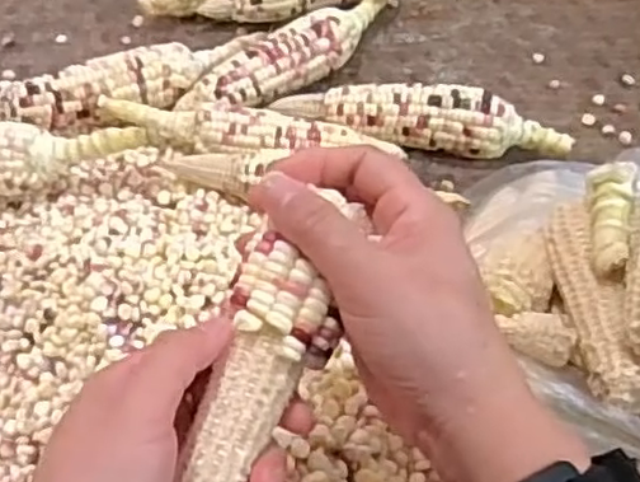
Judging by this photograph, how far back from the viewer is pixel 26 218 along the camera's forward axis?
56.2 centimetres

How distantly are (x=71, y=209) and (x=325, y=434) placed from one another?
0.817ft

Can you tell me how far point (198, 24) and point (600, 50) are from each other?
363 mm

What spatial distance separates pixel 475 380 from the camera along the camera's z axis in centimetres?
29.1

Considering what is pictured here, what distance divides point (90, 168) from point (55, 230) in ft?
0.221

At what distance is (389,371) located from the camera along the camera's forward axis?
0.298m

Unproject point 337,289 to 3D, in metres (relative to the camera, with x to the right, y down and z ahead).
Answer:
(0.006, 0.018, 0.304)

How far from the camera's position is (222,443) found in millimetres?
312

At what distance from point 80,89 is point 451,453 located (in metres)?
0.416

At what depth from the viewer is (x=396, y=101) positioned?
0.613m

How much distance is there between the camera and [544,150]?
2.038 feet

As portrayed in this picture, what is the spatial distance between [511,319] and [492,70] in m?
0.361

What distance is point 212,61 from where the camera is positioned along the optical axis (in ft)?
2.134

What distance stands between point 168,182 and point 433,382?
1.120ft

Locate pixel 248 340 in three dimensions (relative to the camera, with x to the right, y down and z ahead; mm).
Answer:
(-28, 39, 320)

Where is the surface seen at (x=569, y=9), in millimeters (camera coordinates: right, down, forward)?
(240, -222, 787)

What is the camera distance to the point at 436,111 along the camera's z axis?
60.7 cm

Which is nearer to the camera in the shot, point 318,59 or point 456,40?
point 318,59

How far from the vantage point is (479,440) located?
0.290 meters
